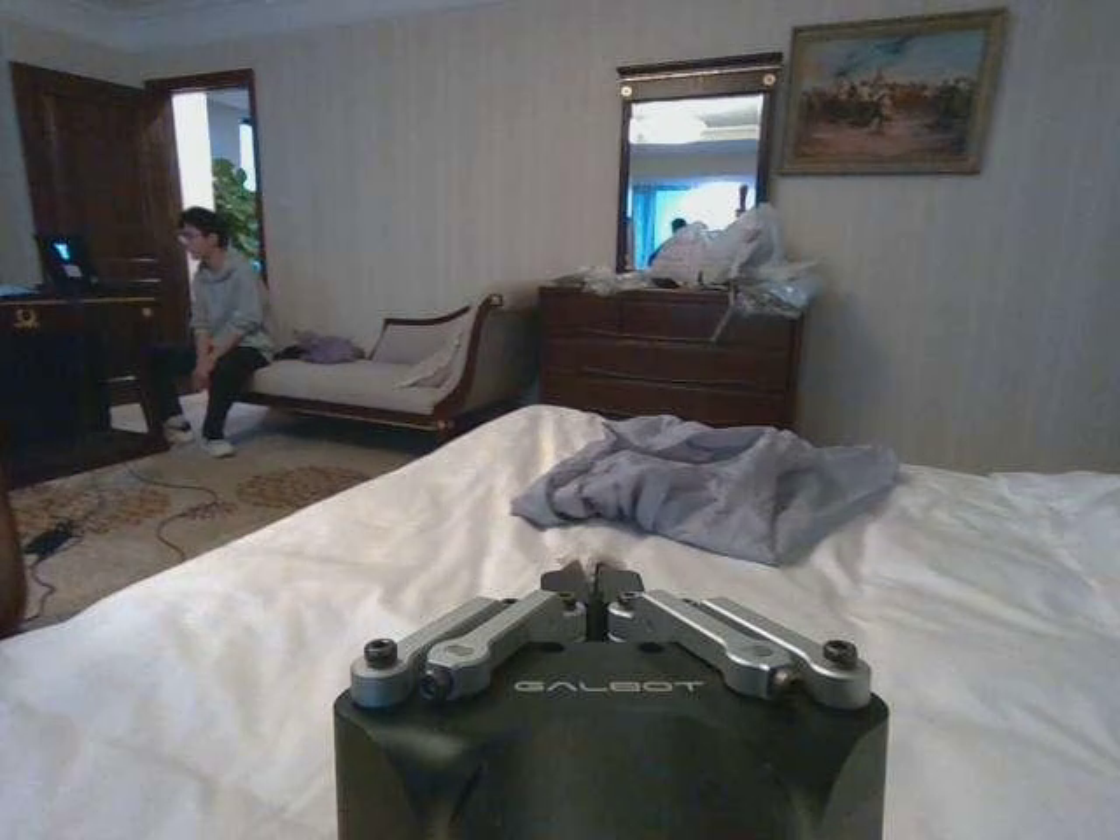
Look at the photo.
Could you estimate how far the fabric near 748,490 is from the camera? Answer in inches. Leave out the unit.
38.8
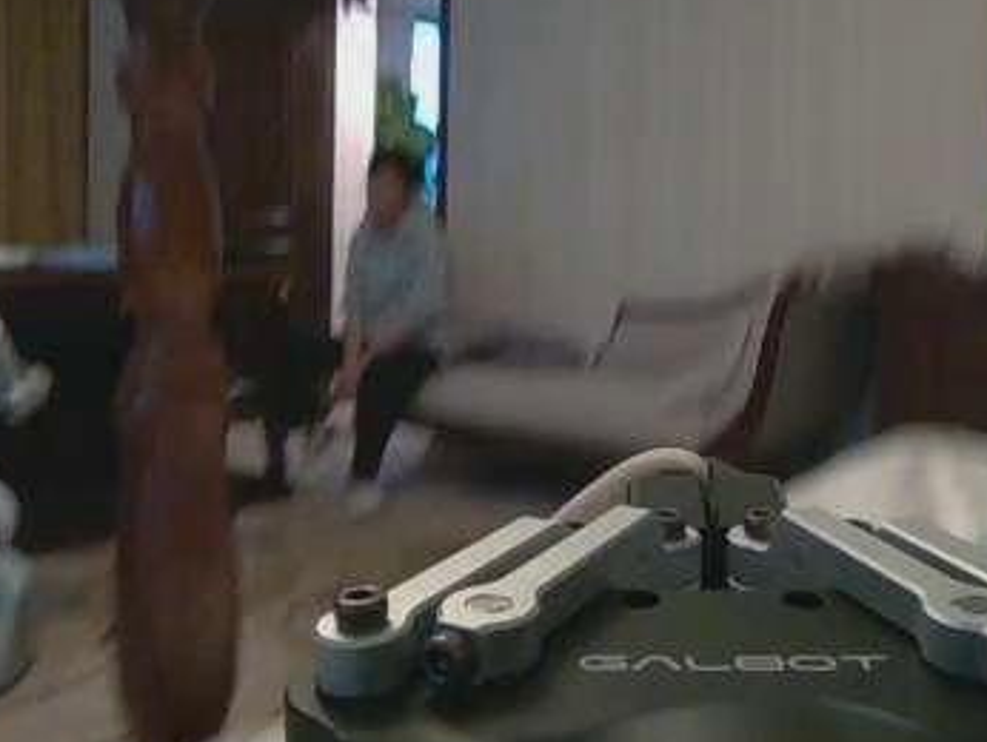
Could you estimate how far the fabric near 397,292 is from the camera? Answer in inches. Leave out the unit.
155.8
